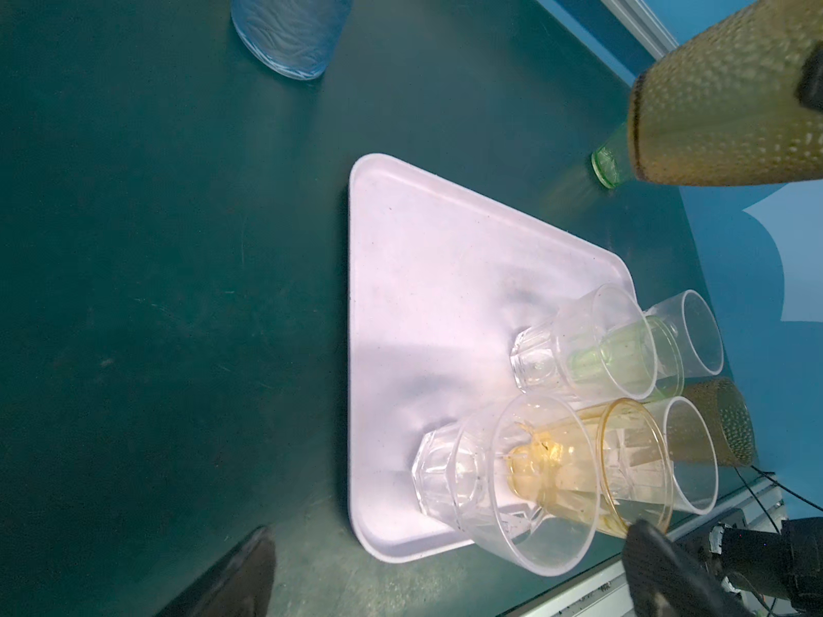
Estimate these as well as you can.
Is the tray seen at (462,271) inside 17 in of the manipulator's finger tips? yes
How far must I translate sideways so my jaws align with the tall blue tumbler? 3.9 in to the left
Up or down, in the image from the gripper's camera, to point the fingers at the tall blue tumbler? up
What's the z-distance of the tall blue tumbler from the camera? 8.6 in
